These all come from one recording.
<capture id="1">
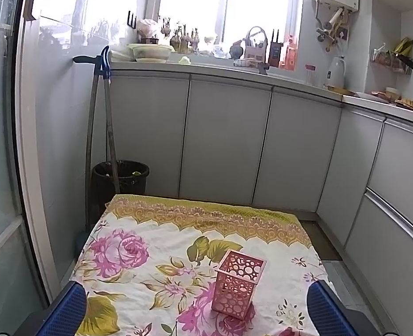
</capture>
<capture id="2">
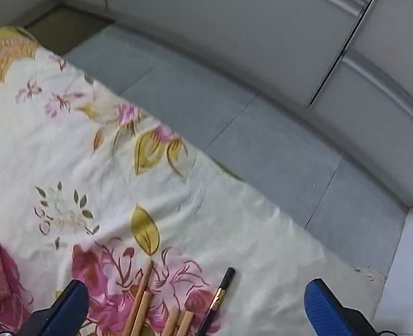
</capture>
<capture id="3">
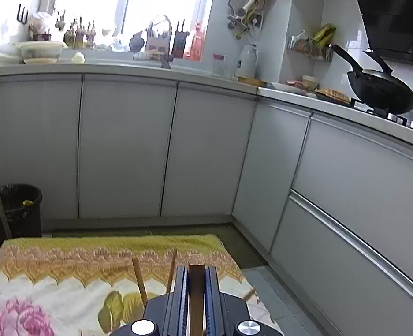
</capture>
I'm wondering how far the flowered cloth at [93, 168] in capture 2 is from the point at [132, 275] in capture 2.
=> 118 millimeters.
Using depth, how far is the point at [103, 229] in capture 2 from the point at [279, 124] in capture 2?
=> 596 millimeters.
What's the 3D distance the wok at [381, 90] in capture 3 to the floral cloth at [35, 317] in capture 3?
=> 1251 millimeters.
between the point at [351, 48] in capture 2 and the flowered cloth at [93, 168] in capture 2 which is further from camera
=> The point at [351, 48] in capture 2.
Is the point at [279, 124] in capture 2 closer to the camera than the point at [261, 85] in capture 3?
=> Yes.
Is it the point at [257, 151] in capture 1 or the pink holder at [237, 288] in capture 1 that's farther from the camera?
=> The point at [257, 151] in capture 1.
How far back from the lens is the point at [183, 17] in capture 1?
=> 1792 millimeters.
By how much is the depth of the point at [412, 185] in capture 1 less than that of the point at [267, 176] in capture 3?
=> 464 millimeters.
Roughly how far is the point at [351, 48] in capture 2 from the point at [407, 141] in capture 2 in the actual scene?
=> 240 millimeters.
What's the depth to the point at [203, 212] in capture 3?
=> 1432 millimeters.
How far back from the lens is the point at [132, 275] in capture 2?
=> 222 millimeters.
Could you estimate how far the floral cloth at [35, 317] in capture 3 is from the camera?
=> 378 millimeters.
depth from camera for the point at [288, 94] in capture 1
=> 1305 millimeters.
